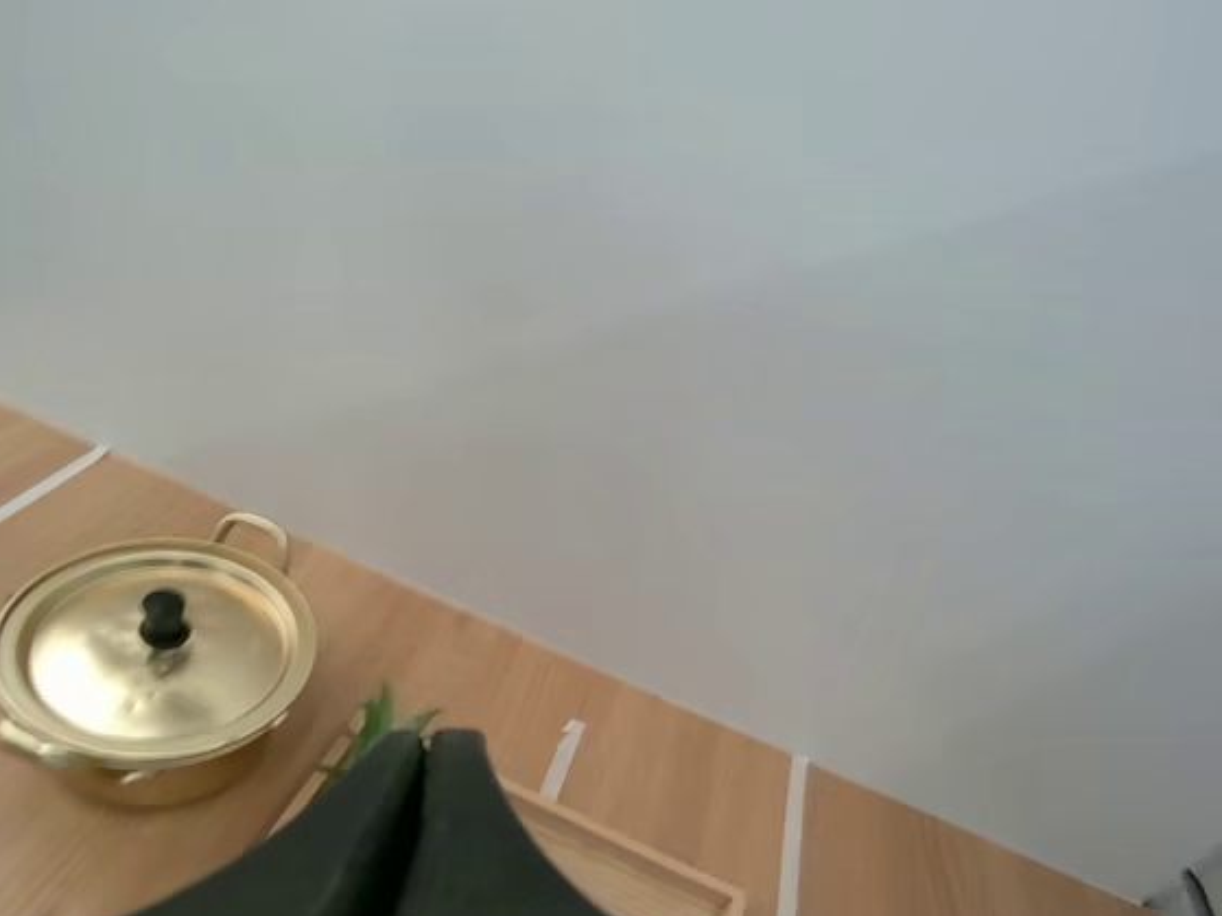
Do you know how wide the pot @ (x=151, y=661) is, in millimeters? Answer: 165
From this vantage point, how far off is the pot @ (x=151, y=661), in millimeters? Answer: 463
